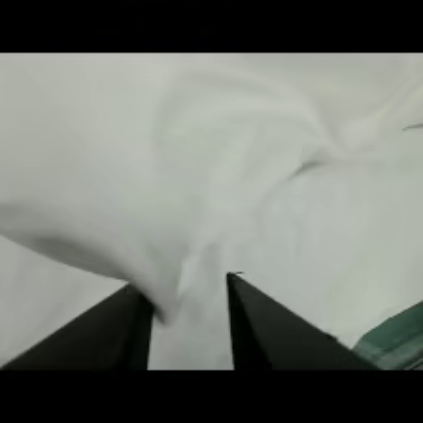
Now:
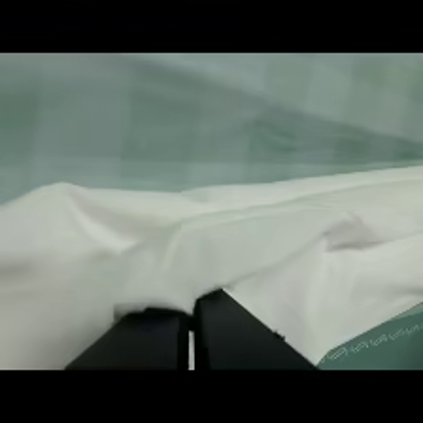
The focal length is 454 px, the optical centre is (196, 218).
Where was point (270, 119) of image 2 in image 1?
out of view
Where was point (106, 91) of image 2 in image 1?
out of view
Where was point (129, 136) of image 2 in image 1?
out of view
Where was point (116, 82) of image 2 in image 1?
out of view
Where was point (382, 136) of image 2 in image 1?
out of view
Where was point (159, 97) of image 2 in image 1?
out of view
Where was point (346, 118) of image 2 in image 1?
out of view
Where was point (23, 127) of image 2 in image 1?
out of view
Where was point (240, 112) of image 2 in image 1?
out of view
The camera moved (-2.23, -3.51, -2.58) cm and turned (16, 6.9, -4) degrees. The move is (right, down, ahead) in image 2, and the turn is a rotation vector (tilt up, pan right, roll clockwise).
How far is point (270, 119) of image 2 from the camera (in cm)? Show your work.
Match in image 1: out of view, so can't triangulate
Depth by eye ≈ 25.6 cm
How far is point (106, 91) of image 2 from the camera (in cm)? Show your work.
Match in image 1: out of view, so can't triangulate
Depth by eye ≈ 19.1 cm
